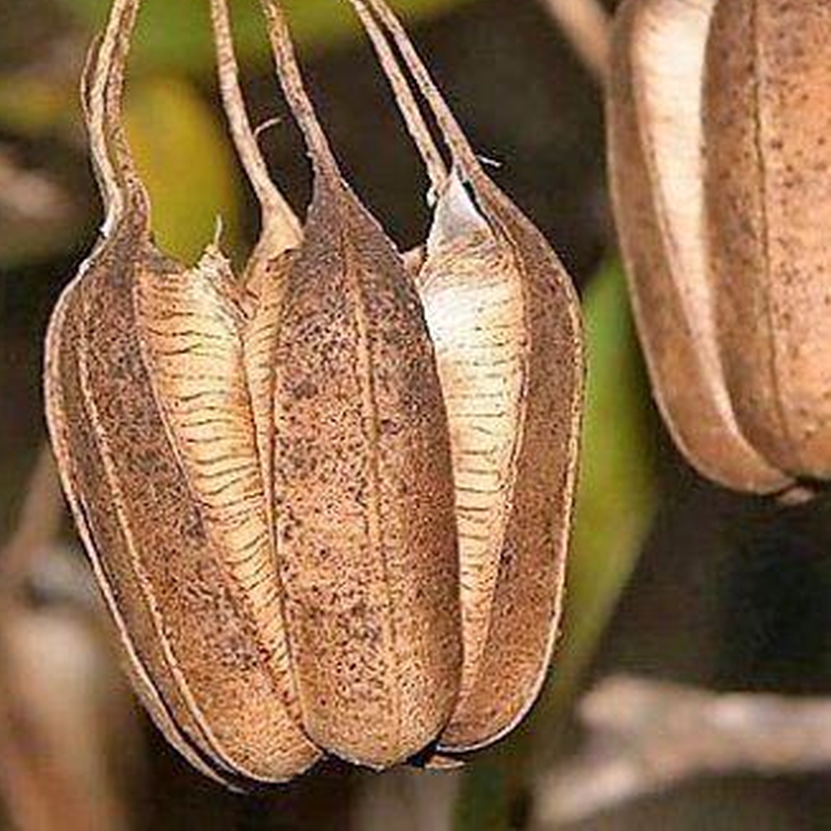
The distance between the lens and the hanging fruit capsule at (364, 494) is 27.3 cm.
The distance between the lens and the ribbed seed pod at (311, 387) is 27.4 cm.
The distance between the lens and the thin curved stem at (118, 47) is 28.8 cm.
The maximum extent of the hanging fruit capsule at (364, 494) is roughly 3.6 cm.
The thin curved stem at (118, 47) lies at a distance from the hanging fruit capsule at (364, 494) of about 3.4 cm.
